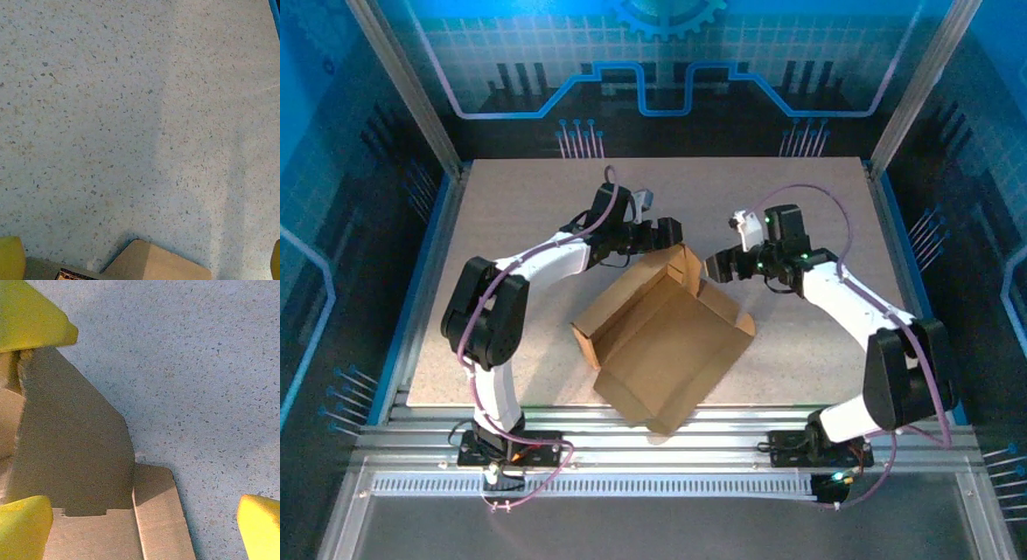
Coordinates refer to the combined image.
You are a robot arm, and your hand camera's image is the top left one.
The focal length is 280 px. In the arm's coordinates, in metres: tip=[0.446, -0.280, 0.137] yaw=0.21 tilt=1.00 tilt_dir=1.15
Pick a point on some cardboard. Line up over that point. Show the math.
Cardboard: pixel (157, 270)
Spot straight below the gripper: (20, 240)
Error right in the image ≈ 0.119 m
Error up in the image ≈ -0.027 m
Image right, in the arm's axes = (cos(yaw), sin(yaw)) = (cos(0.21), sin(0.21)) = (0.978, 0.208)
Image up, in the arm's axes = (-sin(yaw), cos(yaw)) = (-0.208, 0.978)
Move = error right × image right + error up × image up = 0.119 × (0.978, 0.208) + (-0.027) × (-0.208, 0.978) = (0.122, -0.002) m
Target = tip + move = (0.446, -0.280) + (0.122, -0.002) = (0.568, -0.282) m
Distance to move = √(0.122² + (-0.002)²) = 0.122 m
Lined up already (within 0.02 m)? 0.122 ≥ 0.02, so no
